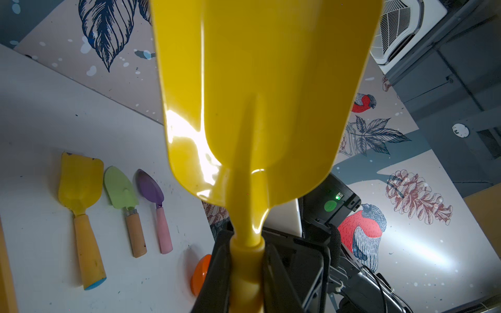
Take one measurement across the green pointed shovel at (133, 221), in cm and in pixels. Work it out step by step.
Real size: about 18.8 cm
Edges: (110, 166), (146, 252)
Size in pixels = sqrt((146 - 110)^2 + (252 - 166)^2) = 93 px
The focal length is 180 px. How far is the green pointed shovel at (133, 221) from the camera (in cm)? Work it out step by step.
Distance = focal length * real size / size in pixels = 180 * 18.8 / 93 = 36.4 cm
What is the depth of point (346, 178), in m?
0.73
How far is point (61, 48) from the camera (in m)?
0.36
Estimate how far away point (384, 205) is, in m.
0.70
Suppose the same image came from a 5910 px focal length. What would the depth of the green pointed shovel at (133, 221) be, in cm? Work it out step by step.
Distance = focal length * real size / size in pixels = 5910 * 18.8 / 93 = 1194.7 cm
